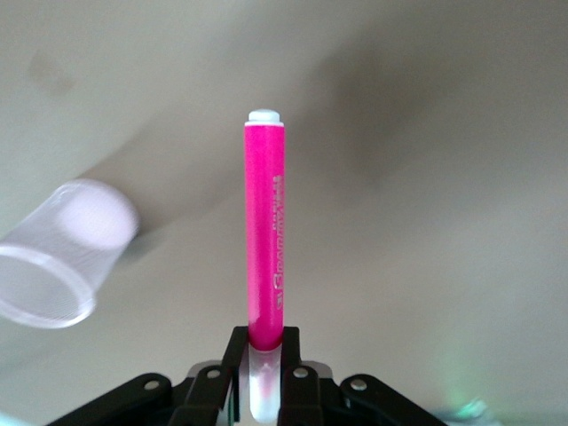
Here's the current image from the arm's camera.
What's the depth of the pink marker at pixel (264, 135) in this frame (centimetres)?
About 12.0cm.

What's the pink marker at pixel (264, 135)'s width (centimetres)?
About 1.4cm.

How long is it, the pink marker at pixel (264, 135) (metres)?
About 0.095m.

